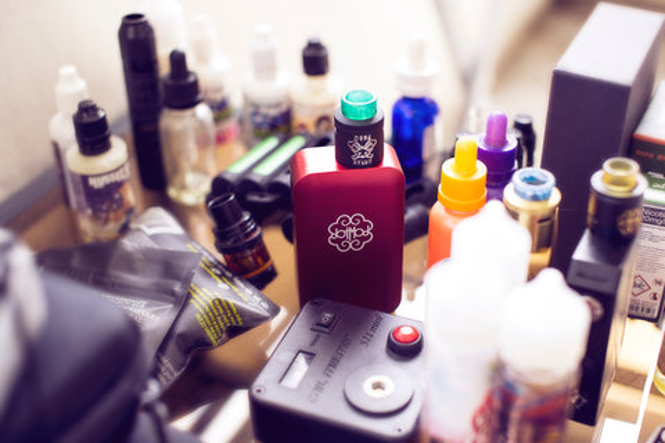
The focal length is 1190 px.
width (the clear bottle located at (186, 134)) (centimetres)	3.6
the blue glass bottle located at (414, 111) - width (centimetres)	3.1
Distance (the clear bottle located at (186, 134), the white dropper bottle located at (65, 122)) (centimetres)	8.7
